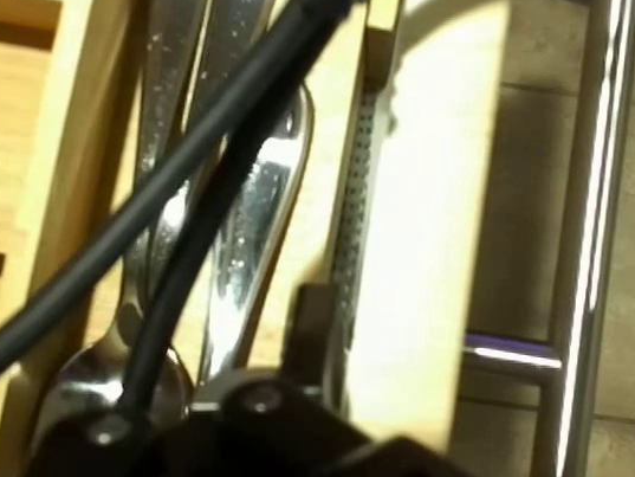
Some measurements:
Please estimate how far the silver bar handle near (606, 153) lies from the wooden cutlery tray near (51, 117). (Unit: inches) No need to be exact.
=> 5 inches.
Please estimate how far point (227, 274) lies from point (527, 133). (Unit: inches) No need to be exact.
=> 30 inches.
Please estimate how far point (532, 107) lies from point (317, 237). (Unit: inches) No need to be exact.
=> 31 inches.
